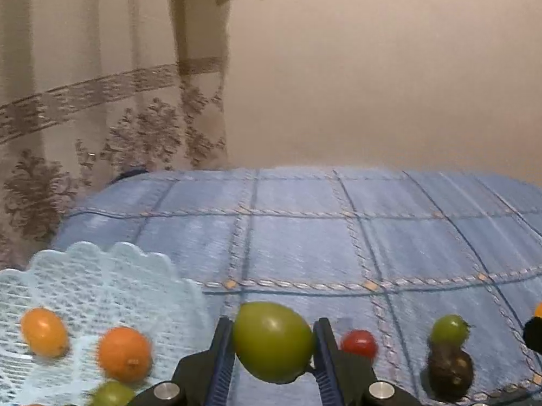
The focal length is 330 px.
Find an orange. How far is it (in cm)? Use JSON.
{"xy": [122, 351], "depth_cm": 18.5}
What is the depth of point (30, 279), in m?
0.231
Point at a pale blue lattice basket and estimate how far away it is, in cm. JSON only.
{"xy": [122, 300], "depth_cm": 25.0}
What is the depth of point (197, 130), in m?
1.050
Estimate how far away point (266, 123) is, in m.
1.085
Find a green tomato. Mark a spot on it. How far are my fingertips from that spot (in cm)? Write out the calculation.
Where the fingertips would meet: pixel (271, 332), depth ≈ 13.1 cm
Green tomato: pixel (273, 341), depth ≈ 10.6 cm
Forward = object depth - fingertip depth = 10.6 - 13.1 = -2.5 cm
Right of the fingertips ≈ 0.1 cm
Down from the fingertips ≈ -0.4 cm
Total distance = √(forward² + right² + down²) = √((-2.5)² + 0.1² + (-0.4)²) = 2.5 cm
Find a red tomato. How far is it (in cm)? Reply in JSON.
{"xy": [357, 341], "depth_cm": 21.8}
